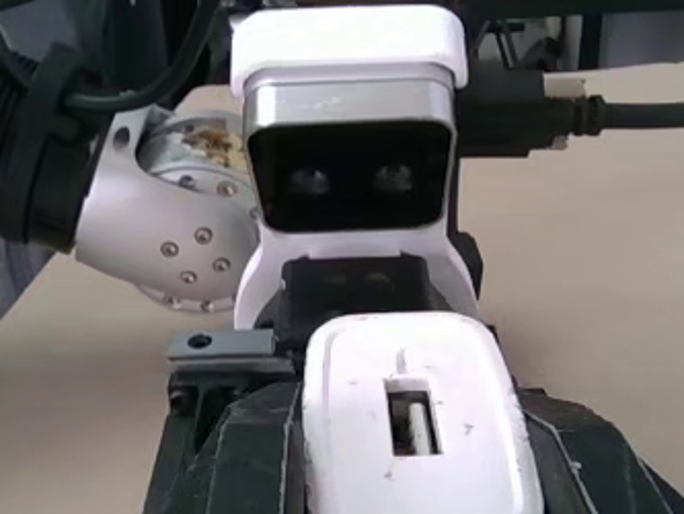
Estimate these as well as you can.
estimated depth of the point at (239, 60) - 17.3 cm
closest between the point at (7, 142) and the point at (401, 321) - the point at (401, 321)
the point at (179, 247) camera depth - 27.4 cm
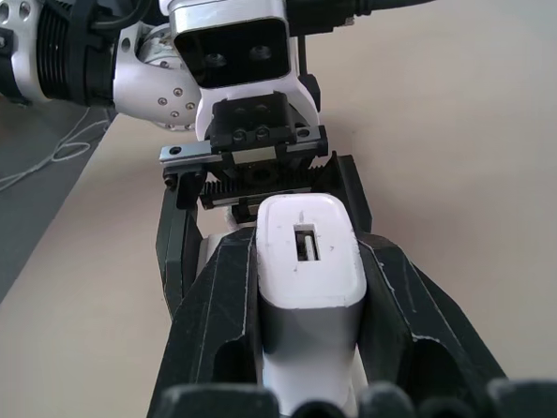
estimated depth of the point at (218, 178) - 17.3 cm
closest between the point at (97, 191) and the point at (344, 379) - the point at (344, 379)
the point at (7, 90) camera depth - 21.3 cm
